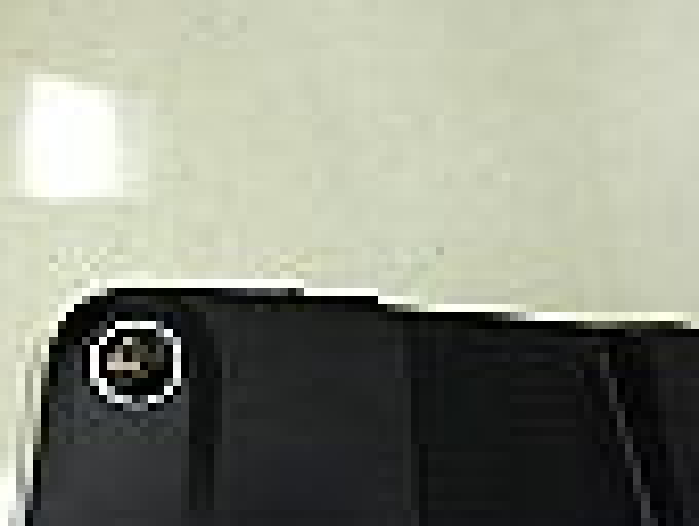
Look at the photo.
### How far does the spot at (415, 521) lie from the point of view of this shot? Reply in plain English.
Approximately 46.6 cm.

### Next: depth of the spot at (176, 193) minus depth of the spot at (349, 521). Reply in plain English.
The gap is 31.1 cm.

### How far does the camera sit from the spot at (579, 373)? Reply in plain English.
It's roughly 55.2 cm from the lens.

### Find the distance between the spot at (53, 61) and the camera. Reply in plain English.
The depth is 77.5 cm.

